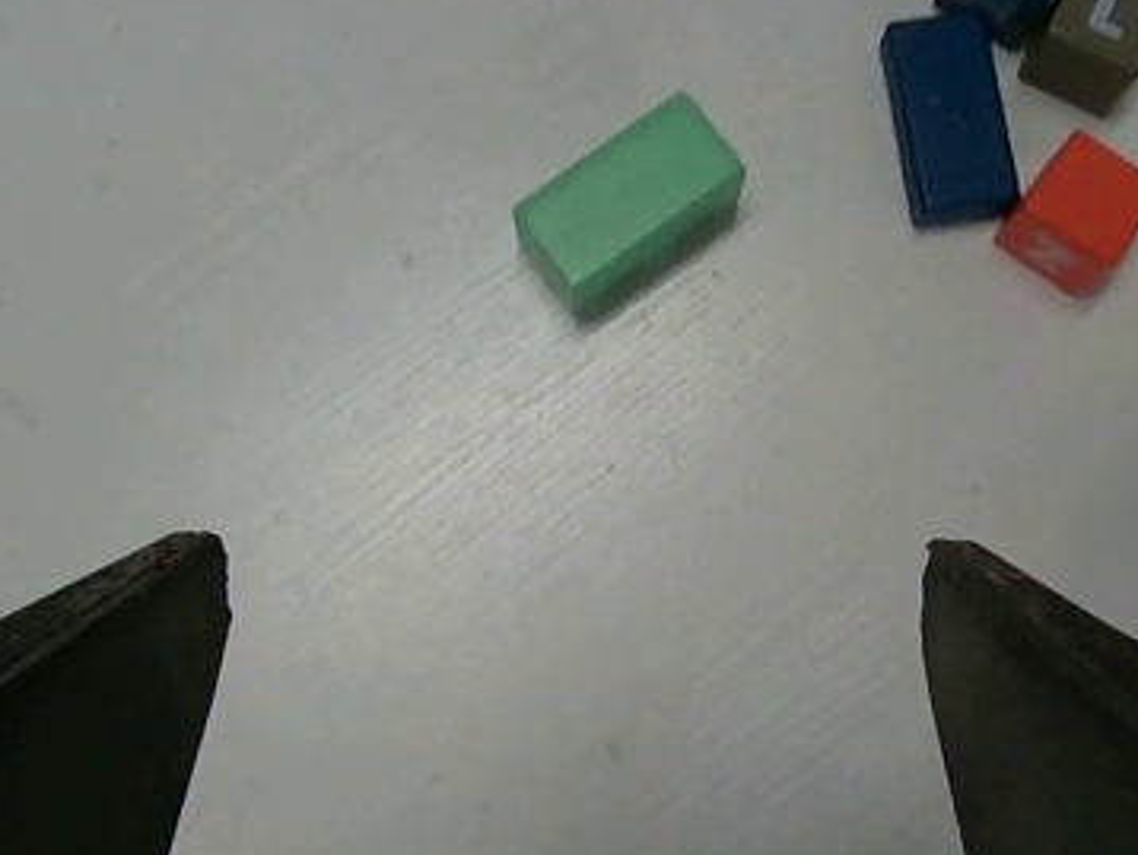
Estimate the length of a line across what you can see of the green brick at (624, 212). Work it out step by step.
Actual size: about 6.3 cm
Endpoints: (538, 275), (726, 140)
Size in pixels = sqrt((726 - 538)^2 + (275 - 140)^2) = 231 px
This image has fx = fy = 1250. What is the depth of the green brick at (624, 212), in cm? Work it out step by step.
Distance from the camera = focal length * actual size / size in pixels = 1250 * 6.3 / 231 = 34.1 cm
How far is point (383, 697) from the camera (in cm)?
34.4
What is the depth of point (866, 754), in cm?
34.2
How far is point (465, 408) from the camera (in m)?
0.358
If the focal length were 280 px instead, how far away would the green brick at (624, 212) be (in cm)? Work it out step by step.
Distance from the camera = focal length * actual size / size in pixels = 280 * 6.3 / 231 = 7.6 cm
